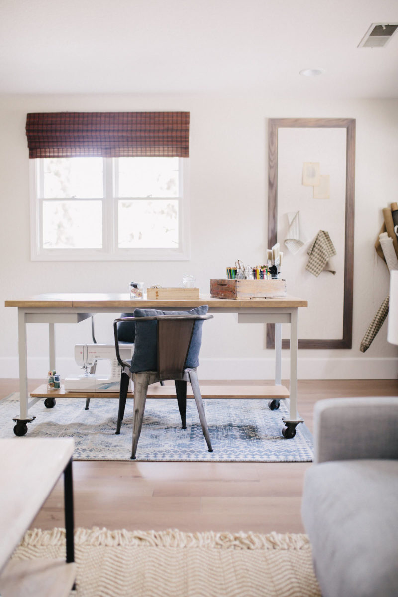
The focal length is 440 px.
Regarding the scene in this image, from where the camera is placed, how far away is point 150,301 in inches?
101

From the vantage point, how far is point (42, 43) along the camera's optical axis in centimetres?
300

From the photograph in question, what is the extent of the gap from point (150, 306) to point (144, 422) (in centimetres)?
85

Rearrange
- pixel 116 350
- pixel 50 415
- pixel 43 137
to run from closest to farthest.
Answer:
1. pixel 116 350
2. pixel 50 415
3. pixel 43 137

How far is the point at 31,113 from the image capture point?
13.0 ft

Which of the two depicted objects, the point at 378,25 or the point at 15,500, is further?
the point at 378,25

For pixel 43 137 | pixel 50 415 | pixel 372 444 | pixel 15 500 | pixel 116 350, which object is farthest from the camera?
pixel 43 137

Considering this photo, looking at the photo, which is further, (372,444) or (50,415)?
(50,415)

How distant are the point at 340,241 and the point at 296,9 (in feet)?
6.59

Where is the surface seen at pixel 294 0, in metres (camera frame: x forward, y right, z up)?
(2.48, 0.54, 1.69)

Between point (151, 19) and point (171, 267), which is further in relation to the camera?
point (171, 267)

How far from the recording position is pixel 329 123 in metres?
3.95

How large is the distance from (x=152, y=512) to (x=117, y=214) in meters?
2.87

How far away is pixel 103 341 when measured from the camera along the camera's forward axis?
13.5ft

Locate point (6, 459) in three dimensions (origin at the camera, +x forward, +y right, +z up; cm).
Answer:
(114, -50, -42)

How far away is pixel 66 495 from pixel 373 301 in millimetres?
3491

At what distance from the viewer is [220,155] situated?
3988 millimetres

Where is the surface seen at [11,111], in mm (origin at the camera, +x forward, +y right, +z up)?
(3996, -1716, 1712)

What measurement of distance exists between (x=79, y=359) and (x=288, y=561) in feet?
6.01

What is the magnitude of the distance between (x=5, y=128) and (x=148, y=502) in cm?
358

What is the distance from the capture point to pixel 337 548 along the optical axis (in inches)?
39.6

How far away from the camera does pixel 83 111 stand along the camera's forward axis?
3.97 m

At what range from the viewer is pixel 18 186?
13.2 ft
